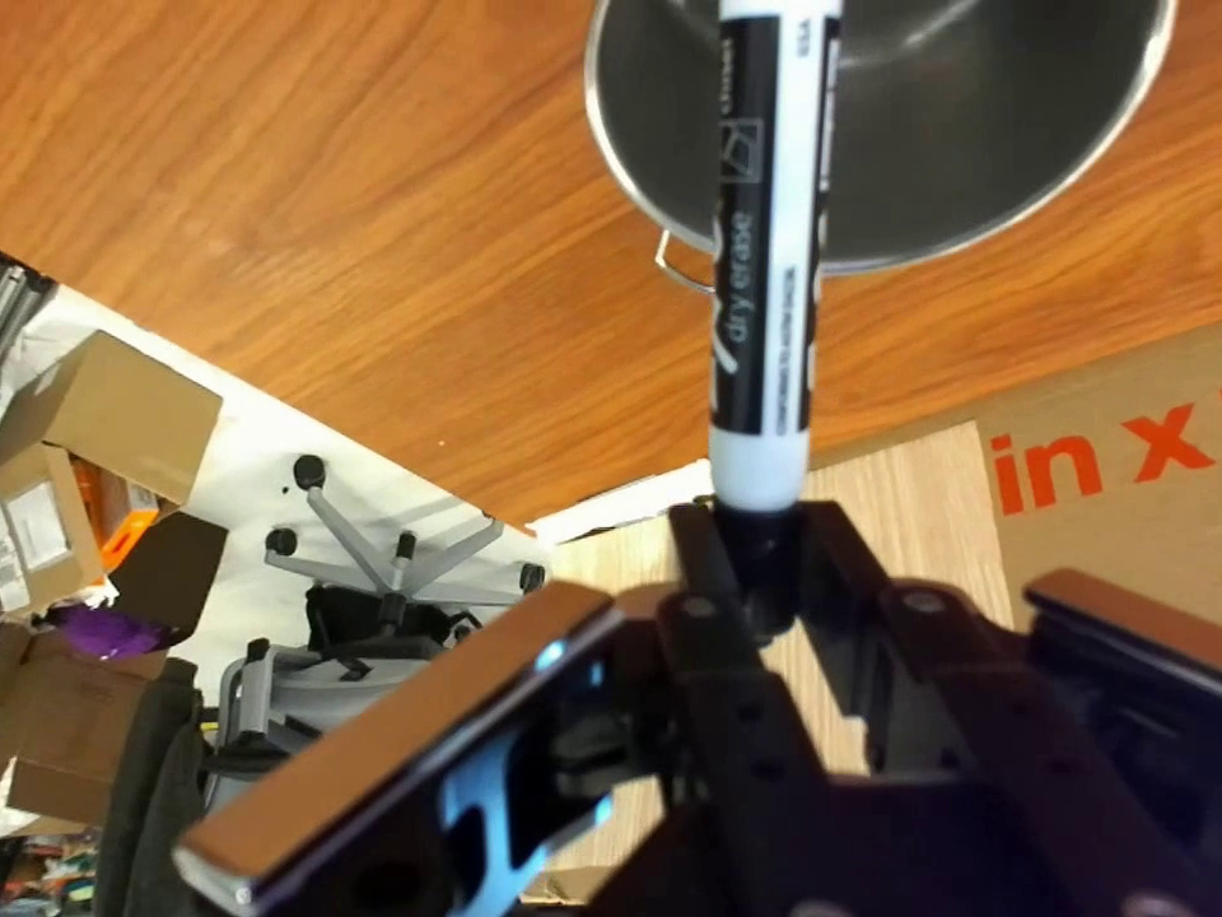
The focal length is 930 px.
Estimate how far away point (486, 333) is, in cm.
34.3
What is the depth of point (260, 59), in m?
0.252
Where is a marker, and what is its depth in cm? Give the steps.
Location: (744, 454)
Endpoints: (717, 255), (819, 257)
Apparent size = √((819 − 717)² + (257 − 255)²) = 102 px
True size ≈ 1.5 cm
Depth = focal length × true size / apparent size = 930 × 1.5 / 102 = 13.7 cm
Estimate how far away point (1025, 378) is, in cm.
33.2
